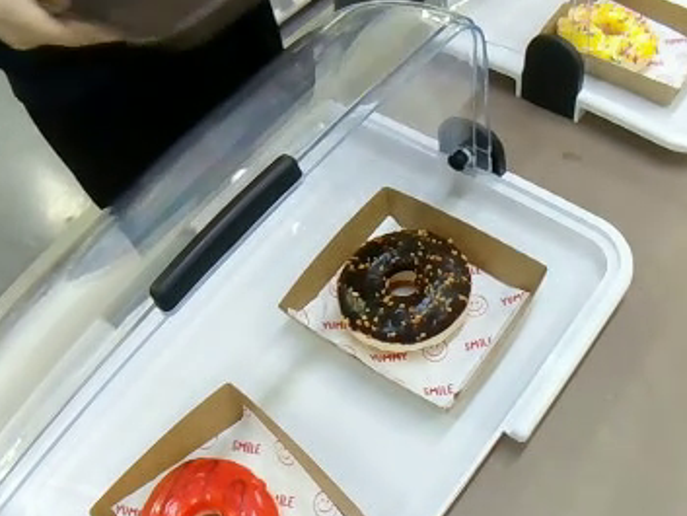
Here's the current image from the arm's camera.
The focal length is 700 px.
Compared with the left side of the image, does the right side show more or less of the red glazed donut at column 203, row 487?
less
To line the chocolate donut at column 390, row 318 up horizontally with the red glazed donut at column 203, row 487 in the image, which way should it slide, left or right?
left
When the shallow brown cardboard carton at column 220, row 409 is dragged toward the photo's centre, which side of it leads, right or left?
right
